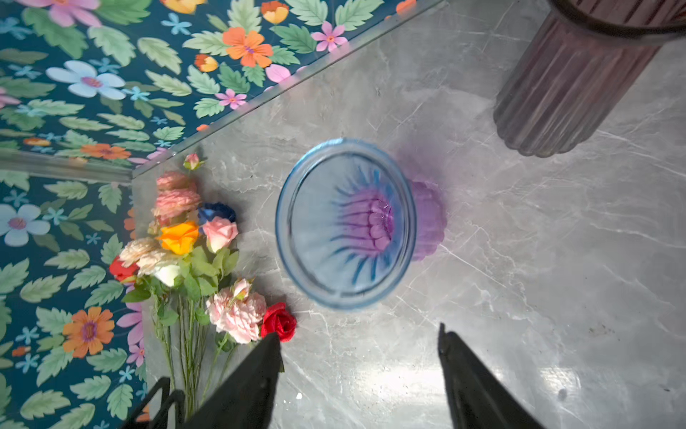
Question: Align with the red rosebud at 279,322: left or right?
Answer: left

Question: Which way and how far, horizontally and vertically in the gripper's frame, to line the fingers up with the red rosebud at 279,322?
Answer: Go 128 mm to the left and 252 mm down.

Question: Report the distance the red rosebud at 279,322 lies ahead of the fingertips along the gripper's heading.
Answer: The red rosebud at 279,322: 214 mm.

